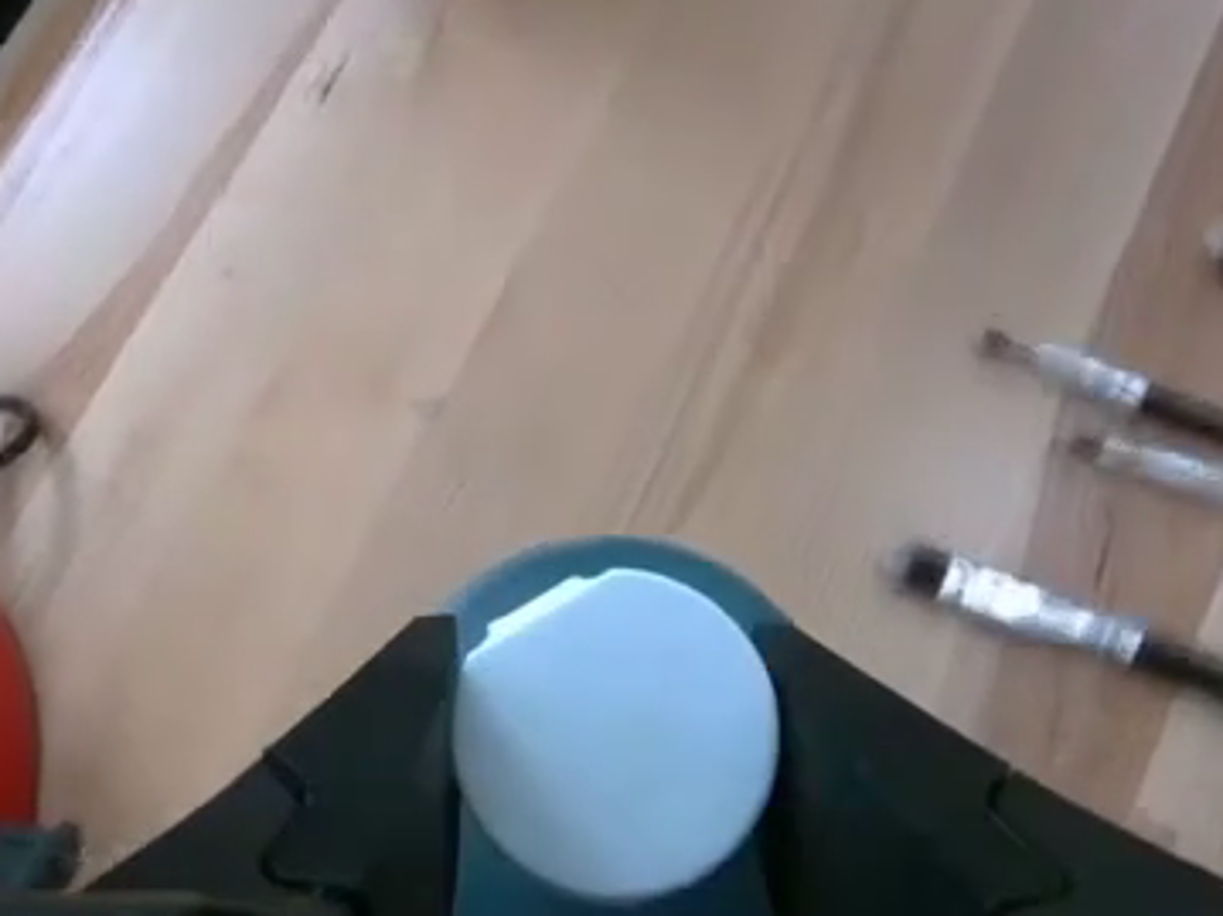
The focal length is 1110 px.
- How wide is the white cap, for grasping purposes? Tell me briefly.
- I'd put it at 1.0 inches.
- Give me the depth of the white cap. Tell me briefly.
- Roughly 3.4 inches from the viewpoint.
